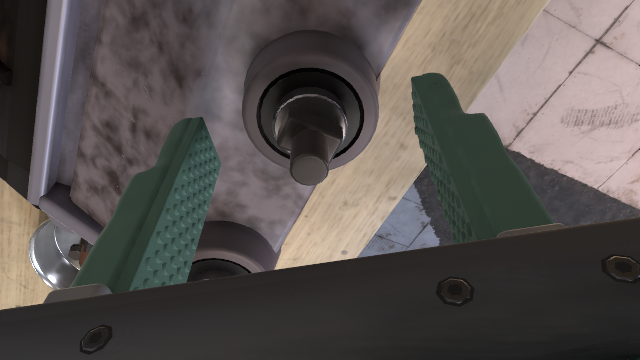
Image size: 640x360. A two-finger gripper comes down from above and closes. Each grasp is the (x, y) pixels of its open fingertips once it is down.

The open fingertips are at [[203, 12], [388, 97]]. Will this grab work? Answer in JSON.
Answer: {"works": false, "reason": "slips"}

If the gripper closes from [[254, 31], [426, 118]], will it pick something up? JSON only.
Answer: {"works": false, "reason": "slips"}

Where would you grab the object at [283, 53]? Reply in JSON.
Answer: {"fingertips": [[223, 73], [389, 152]]}

